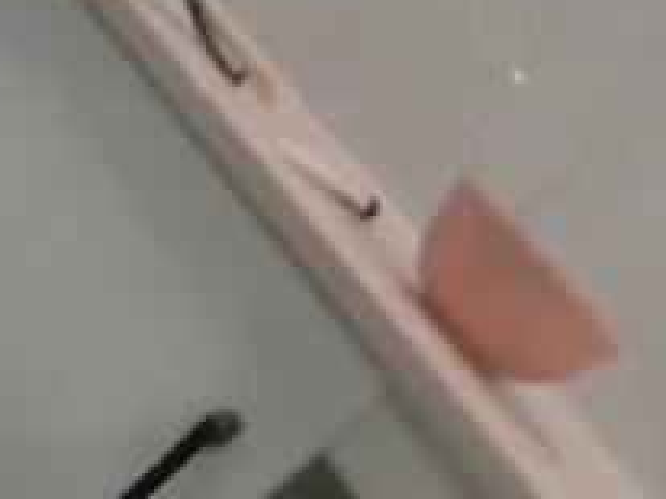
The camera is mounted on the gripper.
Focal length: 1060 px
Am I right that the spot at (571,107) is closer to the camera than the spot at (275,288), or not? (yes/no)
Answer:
No
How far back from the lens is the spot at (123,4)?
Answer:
I'd say 59.0 centimeters.
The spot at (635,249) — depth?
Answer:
It's about 106.2 centimeters away.
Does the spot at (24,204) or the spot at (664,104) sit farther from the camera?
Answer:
The spot at (664,104) is deeper.
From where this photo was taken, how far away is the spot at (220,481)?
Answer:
I'd estimate 53.2 centimeters.
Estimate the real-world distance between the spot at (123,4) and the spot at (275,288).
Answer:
Just about 18.6 centimeters.
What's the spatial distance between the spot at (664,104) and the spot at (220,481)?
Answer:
71.9 centimeters
